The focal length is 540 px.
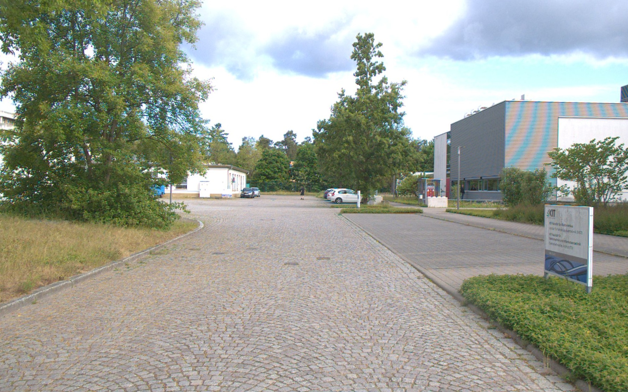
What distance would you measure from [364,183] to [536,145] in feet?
50.0

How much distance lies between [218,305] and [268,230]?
13.2 m

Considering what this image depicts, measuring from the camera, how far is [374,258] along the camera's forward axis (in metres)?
12.7

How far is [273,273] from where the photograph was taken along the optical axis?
10135mm

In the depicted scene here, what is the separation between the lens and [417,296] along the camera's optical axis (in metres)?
8.25

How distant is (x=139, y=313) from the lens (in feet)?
22.7

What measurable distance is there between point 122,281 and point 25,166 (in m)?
9.49

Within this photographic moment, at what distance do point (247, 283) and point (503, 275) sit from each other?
180 inches

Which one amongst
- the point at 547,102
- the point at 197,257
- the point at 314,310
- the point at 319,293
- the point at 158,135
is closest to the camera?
the point at 314,310

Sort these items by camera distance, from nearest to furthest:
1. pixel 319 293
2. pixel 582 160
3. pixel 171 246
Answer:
pixel 319 293 → pixel 171 246 → pixel 582 160

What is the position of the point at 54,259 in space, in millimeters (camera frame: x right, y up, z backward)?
(-4581, -1068, -9551)

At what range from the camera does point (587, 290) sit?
7.02m

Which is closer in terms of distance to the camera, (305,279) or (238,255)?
(305,279)

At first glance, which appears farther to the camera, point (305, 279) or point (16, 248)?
point (16, 248)

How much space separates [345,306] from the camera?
7433 millimetres

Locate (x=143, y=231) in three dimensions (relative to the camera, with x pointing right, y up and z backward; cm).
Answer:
(-487, -96, -1542)

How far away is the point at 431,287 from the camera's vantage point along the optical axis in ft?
30.2

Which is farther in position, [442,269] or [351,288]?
[442,269]

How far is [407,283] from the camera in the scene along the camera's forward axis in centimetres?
960

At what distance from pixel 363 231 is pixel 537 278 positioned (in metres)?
12.6

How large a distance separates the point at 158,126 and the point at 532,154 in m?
37.0

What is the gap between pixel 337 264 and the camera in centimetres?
1152

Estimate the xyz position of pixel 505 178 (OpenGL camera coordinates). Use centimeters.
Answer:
(1227, 106, -3440)
